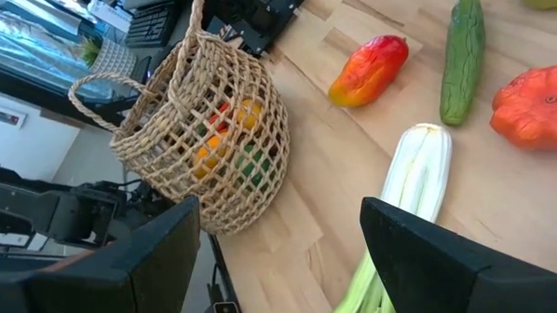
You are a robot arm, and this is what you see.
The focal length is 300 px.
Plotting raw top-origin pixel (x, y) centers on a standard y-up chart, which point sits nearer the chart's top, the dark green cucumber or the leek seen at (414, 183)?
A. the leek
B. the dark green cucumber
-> A
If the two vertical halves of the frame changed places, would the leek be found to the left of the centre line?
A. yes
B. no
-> A
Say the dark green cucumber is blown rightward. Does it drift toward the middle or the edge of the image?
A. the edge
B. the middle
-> A
